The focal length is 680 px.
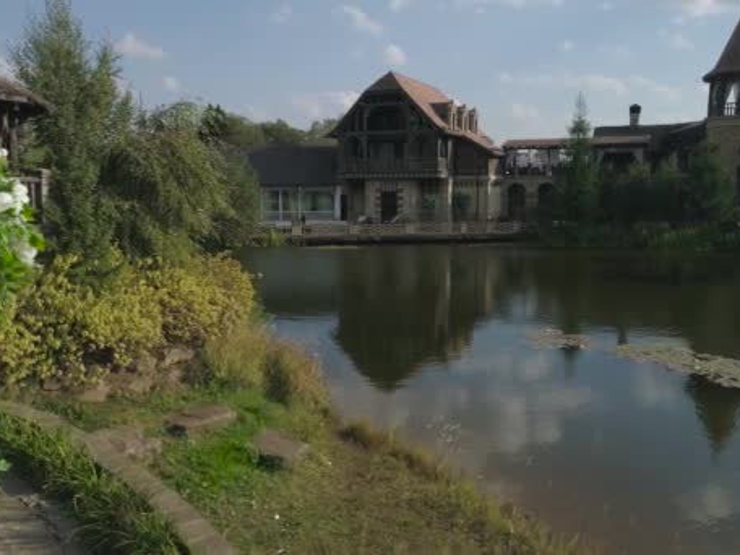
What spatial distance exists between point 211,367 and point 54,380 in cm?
203

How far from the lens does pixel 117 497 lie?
4.68 metres

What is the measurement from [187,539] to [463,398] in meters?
6.96

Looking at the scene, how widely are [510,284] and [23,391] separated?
59.1 ft

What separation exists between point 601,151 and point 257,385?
4038cm

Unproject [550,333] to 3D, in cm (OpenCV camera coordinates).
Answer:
(412, 128, 1559)

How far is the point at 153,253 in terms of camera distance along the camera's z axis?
10.8 m

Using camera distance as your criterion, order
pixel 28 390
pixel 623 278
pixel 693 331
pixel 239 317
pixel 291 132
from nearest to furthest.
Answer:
pixel 28 390
pixel 239 317
pixel 693 331
pixel 623 278
pixel 291 132

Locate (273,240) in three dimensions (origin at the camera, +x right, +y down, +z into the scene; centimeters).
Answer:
(-461, -174, 3210)

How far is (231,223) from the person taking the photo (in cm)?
1937

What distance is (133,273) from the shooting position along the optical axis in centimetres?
990

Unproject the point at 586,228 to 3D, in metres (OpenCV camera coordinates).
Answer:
(11.84, -2.71, 37.52)

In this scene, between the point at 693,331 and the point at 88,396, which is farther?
the point at 693,331

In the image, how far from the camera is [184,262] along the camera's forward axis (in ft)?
35.8

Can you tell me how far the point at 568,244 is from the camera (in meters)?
36.7

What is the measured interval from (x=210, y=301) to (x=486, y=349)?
6.36 meters

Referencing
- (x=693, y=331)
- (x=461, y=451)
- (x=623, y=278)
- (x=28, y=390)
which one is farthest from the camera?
(x=623, y=278)

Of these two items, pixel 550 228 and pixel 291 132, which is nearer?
pixel 550 228

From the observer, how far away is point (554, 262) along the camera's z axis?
1158 inches

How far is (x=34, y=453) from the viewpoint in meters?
5.26

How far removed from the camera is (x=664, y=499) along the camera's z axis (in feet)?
24.7

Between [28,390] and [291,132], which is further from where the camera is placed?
[291,132]

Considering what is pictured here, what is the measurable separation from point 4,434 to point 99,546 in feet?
5.52
